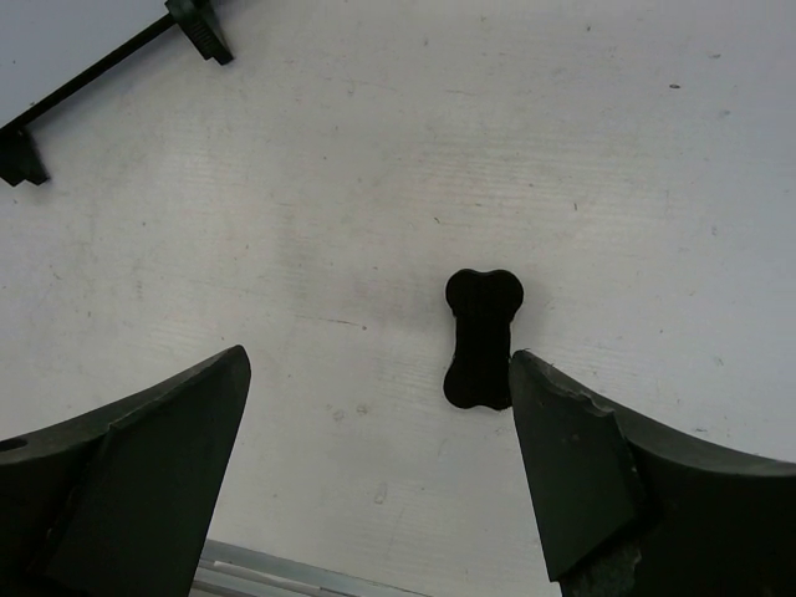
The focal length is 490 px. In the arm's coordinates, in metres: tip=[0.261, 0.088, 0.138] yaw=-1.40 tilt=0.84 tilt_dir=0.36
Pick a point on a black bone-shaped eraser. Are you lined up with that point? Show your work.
Black bone-shaped eraser: at (485, 301)
Spot straight below the gripper: (434, 321)
Offset right in the image ≈ 0.029 m
Offset up in the image ≈ 0.013 m
Image right, in the arm's axes = (cos(yaw), sin(yaw)) = (cos(-1.40), sin(-1.40)) = (0.170, -0.985)
Image up, in the arm's axes = (-sin(yaw), cos(yaw)) = (0.985, 0.170)
Move = offset right · image right + offset up · image up = 0.029 · (0.170, -0.985) + 0.013 · (0.985, 0.170) = (0.018, -0.026) m
Goal = tip + move = (0.261, 0.088) + (0.018, -0.026) = (0.279, 0.062) m
Distance to move = √(0.018² + (-0.026)²) = 0.032 m
Lined up (within 0.02 m)? 0.032 ≥ 0.02, so no
